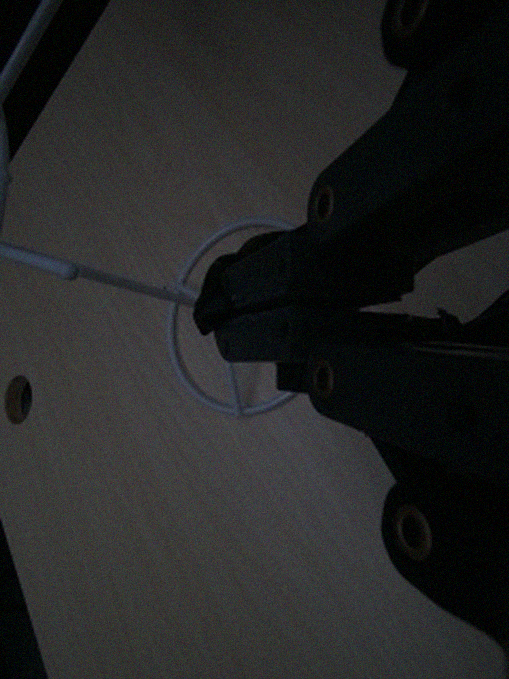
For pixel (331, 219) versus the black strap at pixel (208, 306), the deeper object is the black strap at pixel (208, 306).
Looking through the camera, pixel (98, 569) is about 14.7 inches away.
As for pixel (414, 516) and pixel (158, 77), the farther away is pixel (158, 77).
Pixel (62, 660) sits 15.0 inches from the camera.
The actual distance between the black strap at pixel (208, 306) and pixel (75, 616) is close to 15.0 inches.
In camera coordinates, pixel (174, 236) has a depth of 14.7 inches.
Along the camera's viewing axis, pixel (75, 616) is 15.0 inches out.
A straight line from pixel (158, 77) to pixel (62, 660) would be 20.2 inches long.
